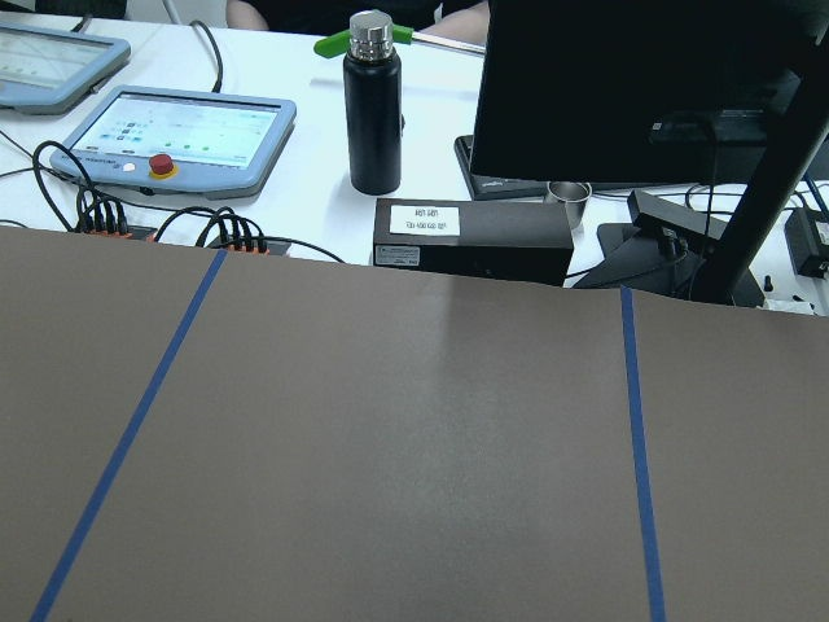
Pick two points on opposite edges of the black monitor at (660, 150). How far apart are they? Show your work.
True span ≈ 30.5 cm
Edges: (473, 150), (817, 150)
Apparent span = 817 - 473 = 344 px
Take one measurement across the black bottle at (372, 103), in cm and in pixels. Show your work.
True span ≈ 6.5 cm
Edges: (346, 103), (399, 103)
Apparent span = 399 - 346 = 53 px
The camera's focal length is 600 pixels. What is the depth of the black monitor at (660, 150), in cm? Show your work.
Distance = focal length × true span / apparent span = 600 × 30.5 / 344 = 53.2 cm
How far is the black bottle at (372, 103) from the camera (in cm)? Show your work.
Distance = focal length × true span / apparent span = 600 × 6.5 / 53 = 73.6 cm
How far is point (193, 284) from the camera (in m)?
0.57
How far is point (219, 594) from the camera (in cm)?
39.8
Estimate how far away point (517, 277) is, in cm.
69.3
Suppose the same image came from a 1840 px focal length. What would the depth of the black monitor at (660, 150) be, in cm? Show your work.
Distance = focal length × true span / apparent span = 1840 × 30.5 / 344 = 163.1 cm
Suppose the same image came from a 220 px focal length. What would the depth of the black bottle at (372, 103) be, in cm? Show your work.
Distance = focal length × true span / apparent span = 220 × 6.5 / 53 = 27.0 cm
